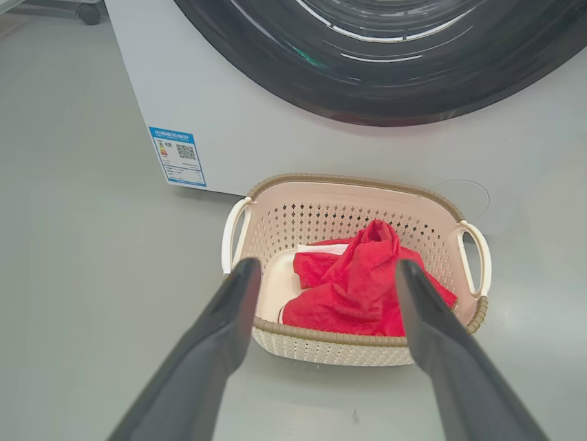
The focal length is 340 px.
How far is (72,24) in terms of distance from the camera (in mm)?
979

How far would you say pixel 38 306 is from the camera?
17.84 inches

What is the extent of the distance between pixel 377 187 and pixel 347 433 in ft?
0.98

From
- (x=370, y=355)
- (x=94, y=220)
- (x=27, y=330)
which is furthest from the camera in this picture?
(x=94, y=220)

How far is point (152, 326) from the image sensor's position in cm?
44.1

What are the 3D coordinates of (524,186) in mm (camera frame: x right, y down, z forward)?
(327, -49, 443)

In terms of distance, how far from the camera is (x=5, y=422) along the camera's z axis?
1.199ft

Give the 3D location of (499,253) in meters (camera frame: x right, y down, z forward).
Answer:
(0.357, 0.057, 0.544)

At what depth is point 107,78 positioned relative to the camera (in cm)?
81.3

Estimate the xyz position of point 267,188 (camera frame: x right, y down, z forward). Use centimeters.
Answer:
(-3.0, -3.8, 42.7)

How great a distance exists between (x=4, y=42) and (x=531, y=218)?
4.188 feet

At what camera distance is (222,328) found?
0.08 m

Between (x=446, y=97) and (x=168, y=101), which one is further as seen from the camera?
(x=168, y=101)

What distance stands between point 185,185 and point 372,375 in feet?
1.33

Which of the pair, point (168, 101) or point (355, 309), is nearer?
point (355, 309)

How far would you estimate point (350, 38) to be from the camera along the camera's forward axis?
1.129 ft

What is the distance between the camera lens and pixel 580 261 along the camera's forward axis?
539 millimetres

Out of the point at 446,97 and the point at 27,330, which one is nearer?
the point at 446,97

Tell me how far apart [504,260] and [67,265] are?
66.8 cm

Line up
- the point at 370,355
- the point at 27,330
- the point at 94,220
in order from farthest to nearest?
the point at 94,220 > the point at 27,330 > the point at 370,355

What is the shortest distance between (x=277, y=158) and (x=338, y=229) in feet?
0.44

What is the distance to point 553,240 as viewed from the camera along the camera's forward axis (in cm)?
56.8

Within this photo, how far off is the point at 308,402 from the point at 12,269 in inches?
17.03
